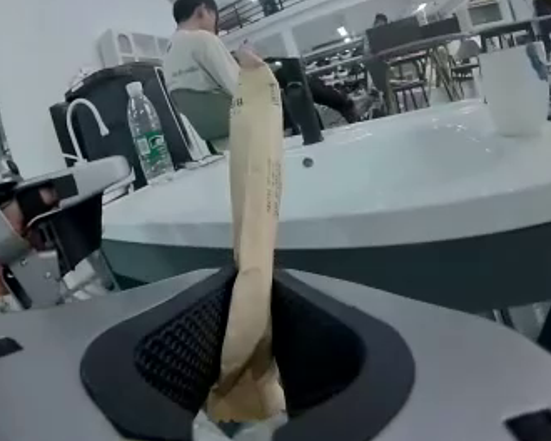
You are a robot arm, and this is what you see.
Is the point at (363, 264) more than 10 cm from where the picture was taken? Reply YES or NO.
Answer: YES.
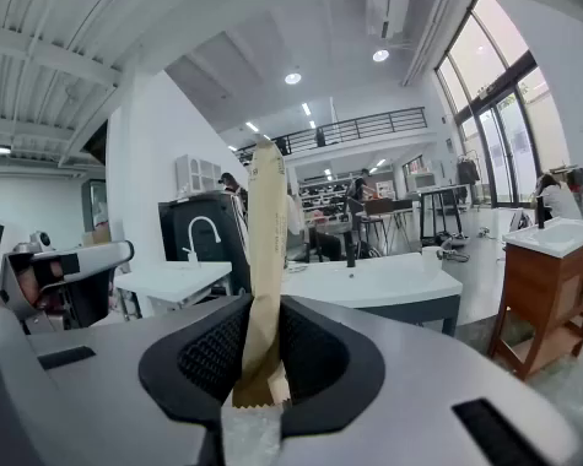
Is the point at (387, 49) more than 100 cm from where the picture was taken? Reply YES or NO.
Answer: YES.
